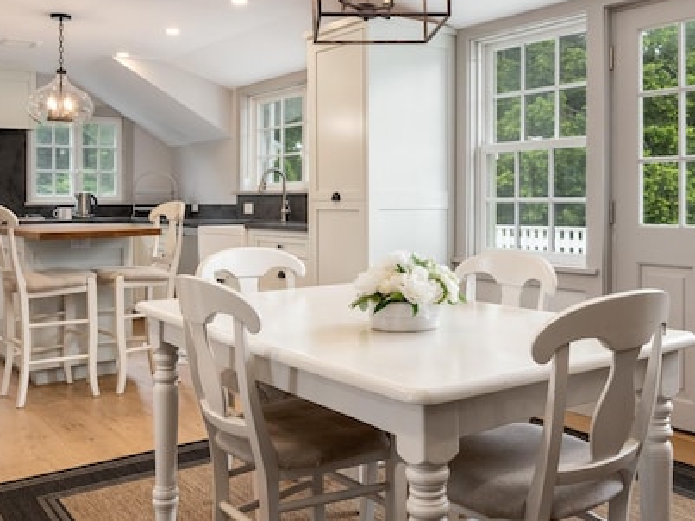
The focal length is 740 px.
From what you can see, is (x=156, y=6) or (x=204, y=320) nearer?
(x=204, y=320)

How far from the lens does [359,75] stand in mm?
4099

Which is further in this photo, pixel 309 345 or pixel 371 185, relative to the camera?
pixel 371 185

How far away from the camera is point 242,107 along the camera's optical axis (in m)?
6.72

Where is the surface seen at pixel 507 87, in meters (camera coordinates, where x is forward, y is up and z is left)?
(4.17, 0.99, -0.92)

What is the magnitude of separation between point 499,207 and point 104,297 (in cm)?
250

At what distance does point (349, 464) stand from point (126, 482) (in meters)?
1.39

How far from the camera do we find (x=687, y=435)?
3.36 m

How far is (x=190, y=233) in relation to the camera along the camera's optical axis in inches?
252

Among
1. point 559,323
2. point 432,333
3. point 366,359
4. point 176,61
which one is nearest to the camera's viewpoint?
point 559,323

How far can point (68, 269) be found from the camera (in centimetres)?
454

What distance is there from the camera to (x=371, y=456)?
193 centimetres

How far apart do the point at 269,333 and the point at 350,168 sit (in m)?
2.41

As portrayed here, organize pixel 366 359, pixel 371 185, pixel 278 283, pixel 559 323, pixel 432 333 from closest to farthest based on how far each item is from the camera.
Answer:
1. pixel 559 323
2. pixel 366 359
3. pixel 432 333
4. pixel 371 185
5. pixel 278 283

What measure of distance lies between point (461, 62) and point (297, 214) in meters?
2.19

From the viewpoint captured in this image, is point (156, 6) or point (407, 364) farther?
point (156, 6)

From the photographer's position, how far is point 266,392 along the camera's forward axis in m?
2.53

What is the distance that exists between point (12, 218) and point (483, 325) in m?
2.91

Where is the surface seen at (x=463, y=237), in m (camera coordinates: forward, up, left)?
(4.39, 0.14, -0.69)

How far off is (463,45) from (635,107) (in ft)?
3.98

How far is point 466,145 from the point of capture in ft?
14.2

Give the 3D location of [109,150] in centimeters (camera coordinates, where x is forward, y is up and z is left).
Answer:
(762, 111, 240)

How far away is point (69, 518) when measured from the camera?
2606 mm
